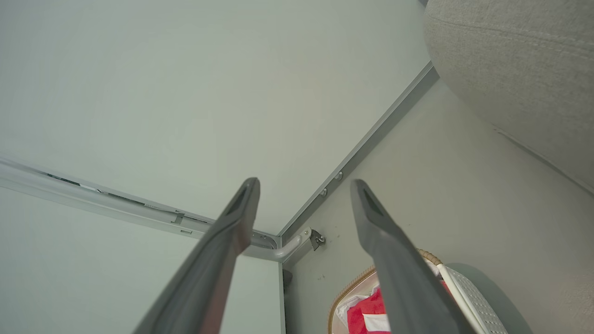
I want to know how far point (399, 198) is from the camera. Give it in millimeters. 622 mm
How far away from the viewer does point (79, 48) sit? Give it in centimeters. 49.7 cm
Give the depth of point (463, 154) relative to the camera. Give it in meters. 0.514 m
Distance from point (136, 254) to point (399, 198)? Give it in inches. 29.9 in
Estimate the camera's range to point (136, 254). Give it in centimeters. 63.7 cm
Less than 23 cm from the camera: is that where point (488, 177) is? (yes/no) no
